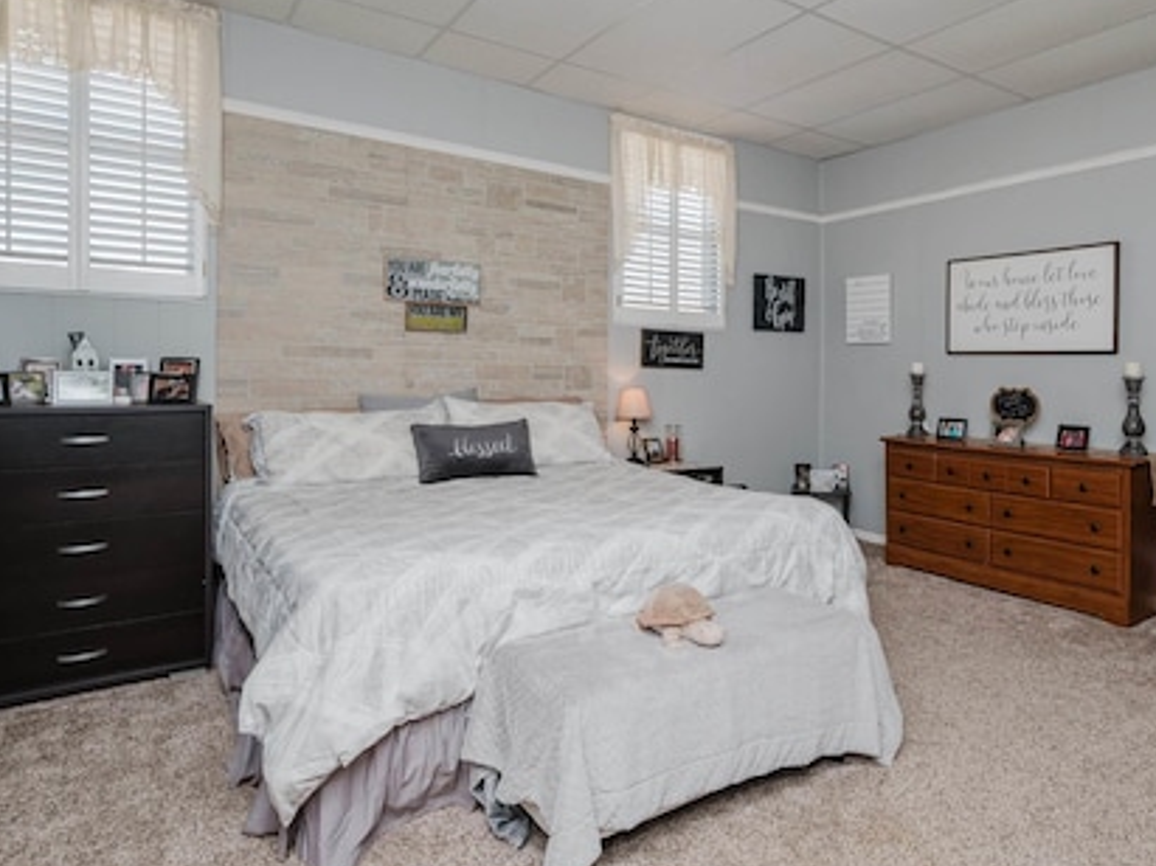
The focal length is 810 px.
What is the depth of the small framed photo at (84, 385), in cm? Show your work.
Edge pixels: (47, 387), (113, 387)
Actual span ≈ 26.5 cm
Apparent span = 113 - 47 = 66 px
Distance from the camera = focal length * actual span / apparent span = 810 * 26.5 / 66 = 325.2 cm
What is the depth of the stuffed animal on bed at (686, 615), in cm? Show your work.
Edge pixels: (637, 625), (722, 625)
Actual span ≈ 25.5 cm
Apparent span = 722 - 637 = 85 px
Distance from the camera = focal length * actual span / apparent span = 810 * 25.5 / 85 = 243.0 cm
